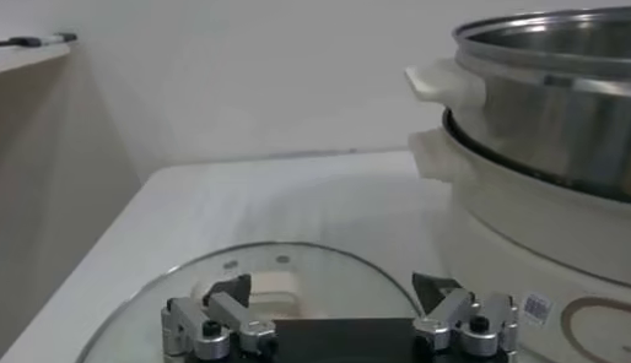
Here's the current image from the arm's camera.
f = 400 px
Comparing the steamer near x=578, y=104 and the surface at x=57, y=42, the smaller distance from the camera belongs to the steamer near x=578, y=104.
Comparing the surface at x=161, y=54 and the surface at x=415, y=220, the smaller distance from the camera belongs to the surface at x=415, y=220.
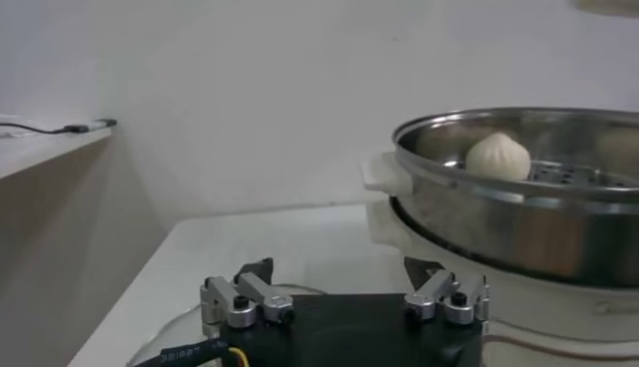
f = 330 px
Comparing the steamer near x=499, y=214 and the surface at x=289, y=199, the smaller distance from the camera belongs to the steamer near x=499, y=214.
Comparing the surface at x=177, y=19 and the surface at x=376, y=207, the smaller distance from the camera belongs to the surface at x=376, y=207.
